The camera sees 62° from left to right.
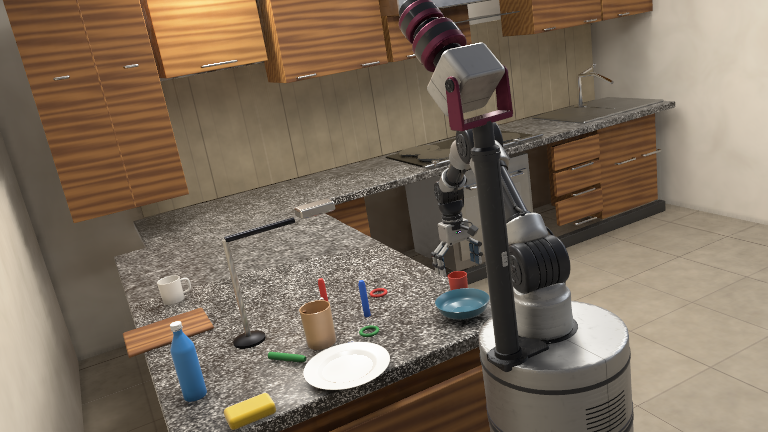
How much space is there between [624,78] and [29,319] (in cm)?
481.9

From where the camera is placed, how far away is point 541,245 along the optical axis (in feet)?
4.701

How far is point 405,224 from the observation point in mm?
5295

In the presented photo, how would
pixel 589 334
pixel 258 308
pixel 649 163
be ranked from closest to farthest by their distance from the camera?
pixel 589 334
pixel 258 308
pixel 649 163

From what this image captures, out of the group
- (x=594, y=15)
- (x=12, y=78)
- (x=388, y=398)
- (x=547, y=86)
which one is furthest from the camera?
(x=547, y=86)

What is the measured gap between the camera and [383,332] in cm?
208.1

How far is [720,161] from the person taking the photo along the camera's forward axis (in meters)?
4.890

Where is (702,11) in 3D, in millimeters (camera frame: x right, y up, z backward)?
(2345, 1505, -4686)

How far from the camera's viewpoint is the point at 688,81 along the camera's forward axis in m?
4.949

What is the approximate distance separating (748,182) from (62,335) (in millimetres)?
4840

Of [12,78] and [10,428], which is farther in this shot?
[12,78]

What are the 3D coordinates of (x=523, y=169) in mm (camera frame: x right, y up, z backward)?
(1000, 333, -4562)

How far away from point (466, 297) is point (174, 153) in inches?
83.32

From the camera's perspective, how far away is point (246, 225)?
354.5 cm

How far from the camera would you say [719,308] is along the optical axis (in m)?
3.666

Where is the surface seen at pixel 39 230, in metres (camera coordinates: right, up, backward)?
(-2.204, -0.093, -4.071)

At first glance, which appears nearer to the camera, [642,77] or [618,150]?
[618,150]

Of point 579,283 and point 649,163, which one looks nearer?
point 579,283

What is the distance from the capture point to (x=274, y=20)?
12.260ft

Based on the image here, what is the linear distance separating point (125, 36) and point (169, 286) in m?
1.535

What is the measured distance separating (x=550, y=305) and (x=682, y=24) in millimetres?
4267

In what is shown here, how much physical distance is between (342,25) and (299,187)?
1.071m

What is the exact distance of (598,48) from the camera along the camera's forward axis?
18.595 ft
